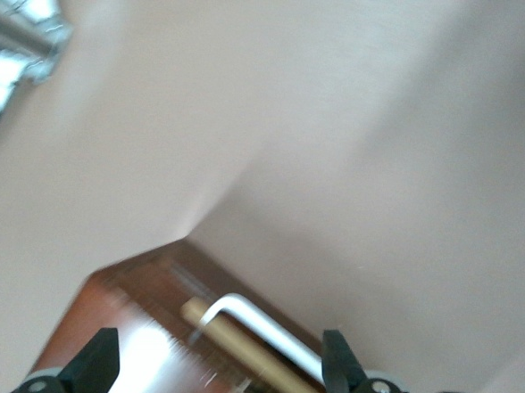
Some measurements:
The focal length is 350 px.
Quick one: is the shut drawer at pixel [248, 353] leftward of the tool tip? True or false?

False.

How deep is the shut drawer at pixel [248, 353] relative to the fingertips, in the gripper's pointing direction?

Around 5.1 in to go.

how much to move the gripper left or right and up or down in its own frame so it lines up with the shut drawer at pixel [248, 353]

The gripper should go 0.6 in to the right and 2.6 in down.

